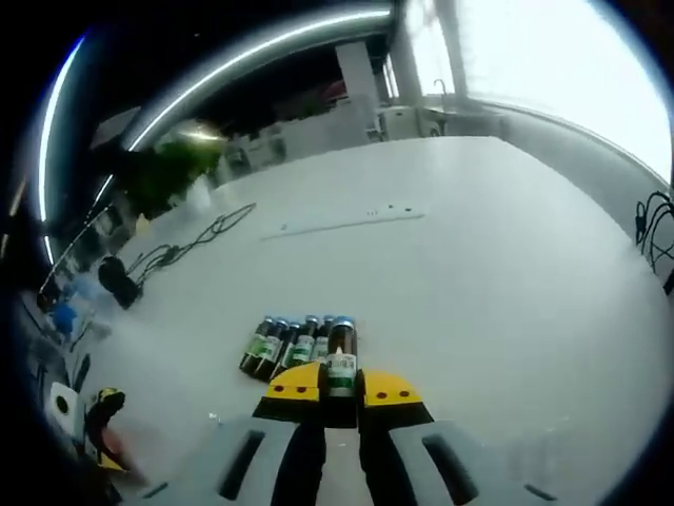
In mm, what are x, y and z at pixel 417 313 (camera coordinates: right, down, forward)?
(69, 54, 212)

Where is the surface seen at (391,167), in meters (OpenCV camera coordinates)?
(0.111, -0.243, 0.546)

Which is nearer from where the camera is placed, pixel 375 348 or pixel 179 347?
pixel 375 348

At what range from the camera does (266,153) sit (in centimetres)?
371.1

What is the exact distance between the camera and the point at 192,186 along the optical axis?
0.63 metres

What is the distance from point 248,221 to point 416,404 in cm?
52.1

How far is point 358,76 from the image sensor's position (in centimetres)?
303.1

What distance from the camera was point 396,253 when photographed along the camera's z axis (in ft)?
0.94

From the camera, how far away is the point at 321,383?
89mm

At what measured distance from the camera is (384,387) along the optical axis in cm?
8.2

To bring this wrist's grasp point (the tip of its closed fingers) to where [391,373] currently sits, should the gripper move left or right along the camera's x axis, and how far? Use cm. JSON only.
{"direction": "right", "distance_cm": 2.5}

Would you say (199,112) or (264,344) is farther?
(199,112)

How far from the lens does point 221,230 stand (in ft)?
1.63

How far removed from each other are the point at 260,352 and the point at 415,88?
136.89 inches

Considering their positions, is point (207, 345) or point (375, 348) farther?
point (207, 345)

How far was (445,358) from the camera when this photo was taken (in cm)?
16.7

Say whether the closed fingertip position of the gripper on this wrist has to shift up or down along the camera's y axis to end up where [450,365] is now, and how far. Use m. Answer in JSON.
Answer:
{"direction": "down", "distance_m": 0.035}

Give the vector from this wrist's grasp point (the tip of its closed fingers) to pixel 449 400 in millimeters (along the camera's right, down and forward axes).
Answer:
(68, 56, 11)

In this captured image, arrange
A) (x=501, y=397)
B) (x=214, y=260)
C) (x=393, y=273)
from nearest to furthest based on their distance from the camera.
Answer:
1. (x=501, y=397)
2. (x=393, y=273)
3. (x=214, y=260)

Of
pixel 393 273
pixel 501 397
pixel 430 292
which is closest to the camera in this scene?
pixel 501 397

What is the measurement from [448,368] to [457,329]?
4.1cm

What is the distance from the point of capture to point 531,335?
0.497 feet

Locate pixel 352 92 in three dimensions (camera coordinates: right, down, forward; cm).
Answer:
(5.9, -300.8, 319.9)

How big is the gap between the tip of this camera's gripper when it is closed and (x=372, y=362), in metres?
0.07

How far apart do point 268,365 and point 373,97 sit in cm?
420.0

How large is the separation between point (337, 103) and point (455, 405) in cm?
404.0

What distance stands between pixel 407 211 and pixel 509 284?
0.21m
